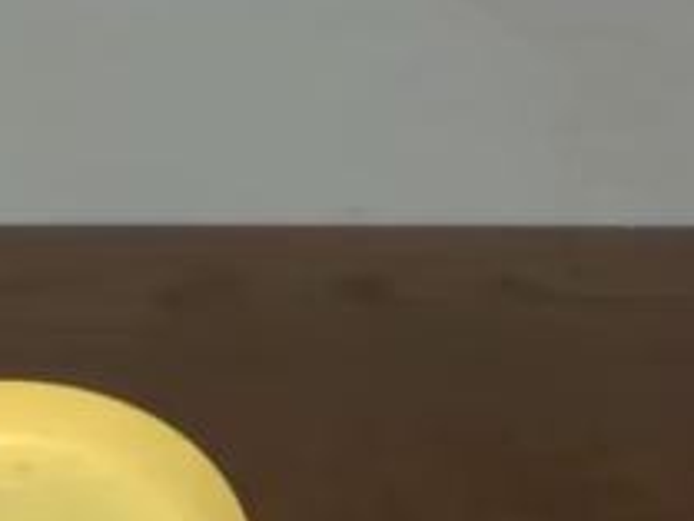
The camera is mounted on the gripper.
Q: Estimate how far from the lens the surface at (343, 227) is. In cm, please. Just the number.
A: 62.3
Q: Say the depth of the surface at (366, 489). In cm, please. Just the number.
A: 40.5
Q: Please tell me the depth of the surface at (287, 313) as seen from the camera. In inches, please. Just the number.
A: 20.5
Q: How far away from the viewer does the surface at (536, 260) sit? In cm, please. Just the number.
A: 60.1
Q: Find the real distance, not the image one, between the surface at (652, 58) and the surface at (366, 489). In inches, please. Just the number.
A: 12.3
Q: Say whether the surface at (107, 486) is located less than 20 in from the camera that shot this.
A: Yes.
